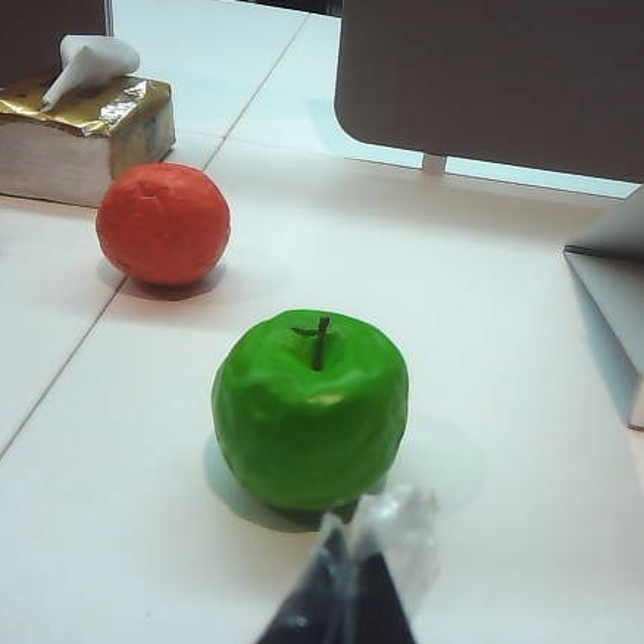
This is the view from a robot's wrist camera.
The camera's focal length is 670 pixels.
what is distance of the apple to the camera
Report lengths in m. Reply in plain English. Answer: Along the camera's viewing axis, the apple is 0.244 metres out.
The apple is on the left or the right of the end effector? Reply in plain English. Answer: The apple is positioned to the gripper's left.
